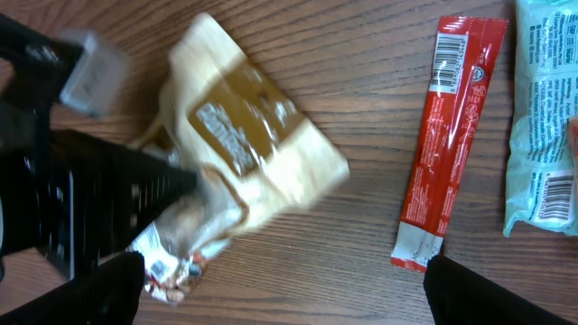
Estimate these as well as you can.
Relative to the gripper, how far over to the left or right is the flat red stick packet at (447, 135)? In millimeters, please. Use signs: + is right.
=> 93
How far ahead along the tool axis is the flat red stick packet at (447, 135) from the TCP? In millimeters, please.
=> 90
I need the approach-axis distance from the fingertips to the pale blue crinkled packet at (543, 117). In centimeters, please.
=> 6.6
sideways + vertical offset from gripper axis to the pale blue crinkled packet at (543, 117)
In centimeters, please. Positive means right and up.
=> 12.4, 3.2
